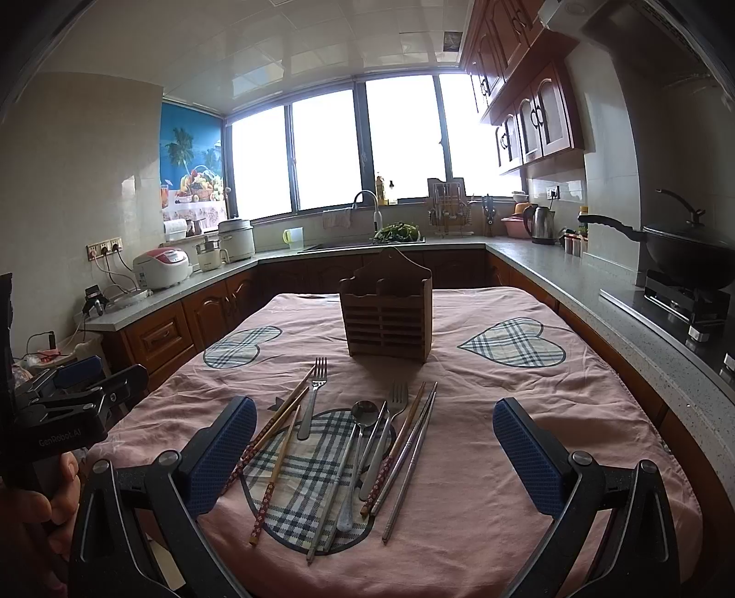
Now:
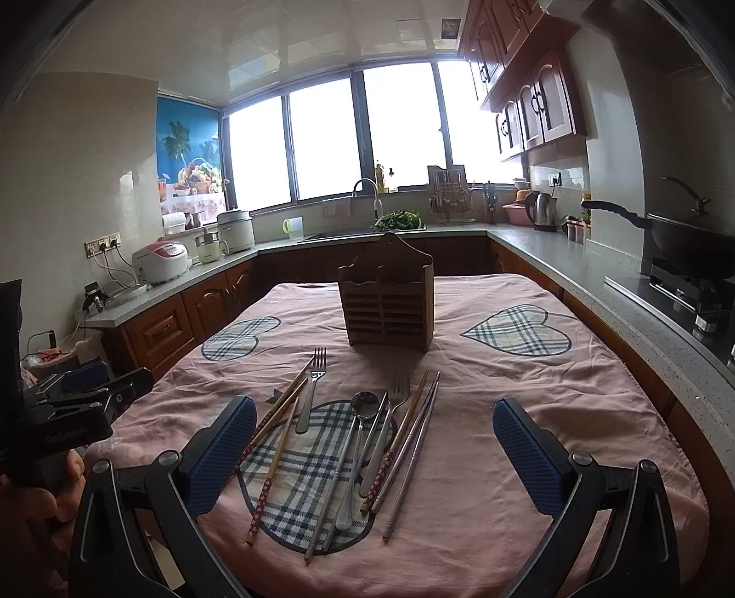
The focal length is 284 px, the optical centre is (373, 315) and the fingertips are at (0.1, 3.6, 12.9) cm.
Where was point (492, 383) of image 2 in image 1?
[487, 393]
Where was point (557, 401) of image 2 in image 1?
[551, 411]
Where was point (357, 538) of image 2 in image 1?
[357, 539]
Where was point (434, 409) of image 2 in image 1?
[431, 418]
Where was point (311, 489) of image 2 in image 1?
[313, 492]
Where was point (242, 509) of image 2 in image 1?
[245, 511]
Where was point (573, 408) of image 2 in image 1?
[566, 417]
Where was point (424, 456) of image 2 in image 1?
[422, 462]
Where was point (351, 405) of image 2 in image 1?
[351, 413]
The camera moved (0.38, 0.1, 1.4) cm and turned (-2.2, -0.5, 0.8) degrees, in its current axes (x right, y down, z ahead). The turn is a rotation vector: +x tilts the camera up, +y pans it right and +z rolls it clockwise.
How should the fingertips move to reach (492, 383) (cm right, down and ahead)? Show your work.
In image 1: (487, 393)
Lens distortion: small
Corrected for the turn = (487, 393) rotated by (2.2, 0.5, -0.8) degrees = (490, 380)
Shift in y = 380 - 383 = -3 px, too small to triangulate
Depth by eye: about 34.1 cm
Right of the camera: about 15.6 cm
Down from the camera: about 8.9 cm
From the fingertips = (right, down, depth) - fingertips = (15.6, 8.9, 34.1) - (0.1, 3.6, 12.9) = (15.5, 5.3, 21.2) cm
Would closing now pinch that exact spot? no
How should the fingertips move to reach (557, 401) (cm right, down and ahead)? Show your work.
In image 1: (551, 411)
Lens distortion: too large to triangulate
Depth by eye: about 27.1 cm
Right of the camera: about 21.7 cm
Down from the camera: about 10.1 cm
From the fingertips = (right, down, depth) - fingertips = (21.7, 10.1, 27.1) - (0.1, 3.6, 12.9) = (21.6, 6.5, 14.2) cm
Would closing now pinch that exact spot? no
